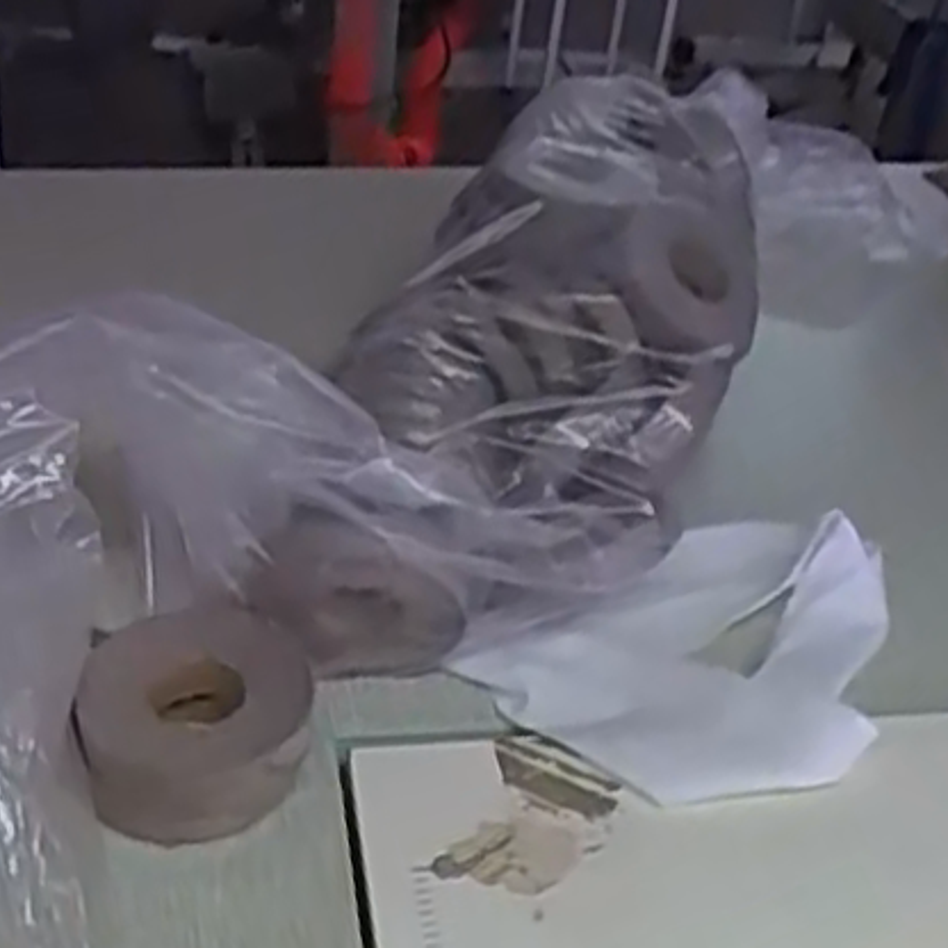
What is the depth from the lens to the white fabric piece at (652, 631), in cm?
61.5
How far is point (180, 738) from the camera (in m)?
0.541
